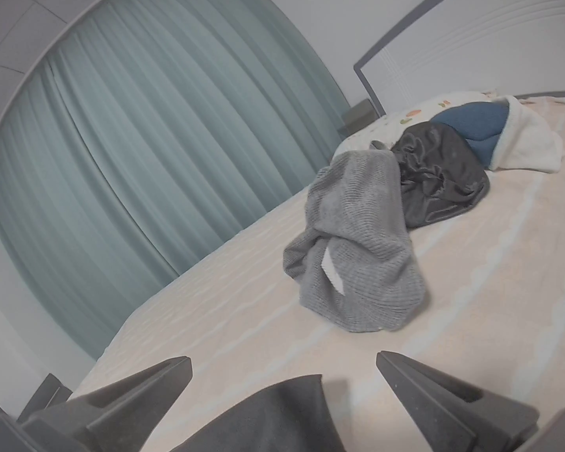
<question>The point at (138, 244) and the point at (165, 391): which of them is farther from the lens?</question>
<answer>point at (138, 244)</answer>
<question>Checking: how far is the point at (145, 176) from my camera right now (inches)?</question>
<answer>47.2</answer>
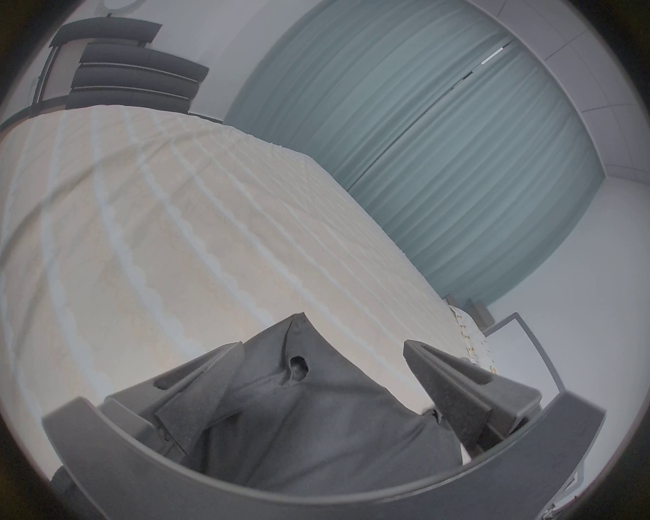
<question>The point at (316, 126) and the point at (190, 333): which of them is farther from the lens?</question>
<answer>point at (316, 126)</answer>
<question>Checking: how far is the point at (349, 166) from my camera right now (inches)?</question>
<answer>50.3</answer>
